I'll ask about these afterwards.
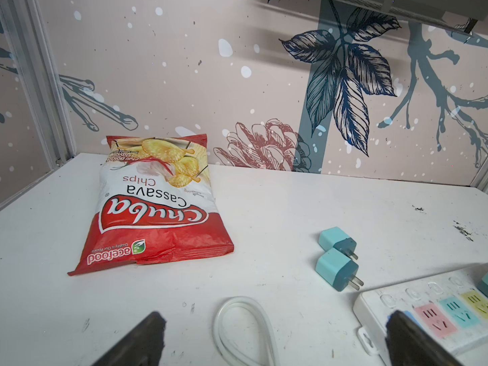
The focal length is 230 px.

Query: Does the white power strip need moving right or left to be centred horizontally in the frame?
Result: left
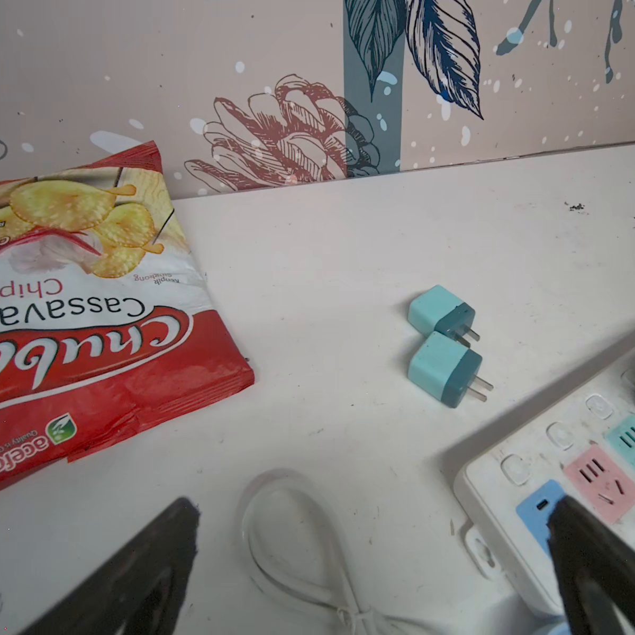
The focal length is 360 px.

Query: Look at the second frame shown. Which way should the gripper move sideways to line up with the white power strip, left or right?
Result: right
